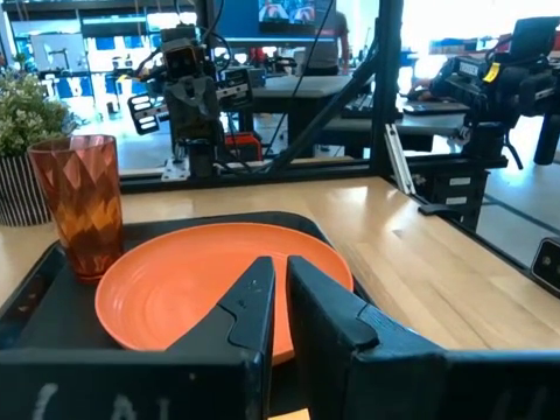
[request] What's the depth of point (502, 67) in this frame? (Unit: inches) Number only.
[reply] 28.9
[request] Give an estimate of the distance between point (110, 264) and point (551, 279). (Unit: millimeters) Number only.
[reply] 484
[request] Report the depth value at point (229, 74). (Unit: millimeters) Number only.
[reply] 561
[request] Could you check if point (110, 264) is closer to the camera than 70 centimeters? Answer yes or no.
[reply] yes
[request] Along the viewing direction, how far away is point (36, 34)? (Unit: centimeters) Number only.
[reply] 397.9
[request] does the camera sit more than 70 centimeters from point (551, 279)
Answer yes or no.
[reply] no
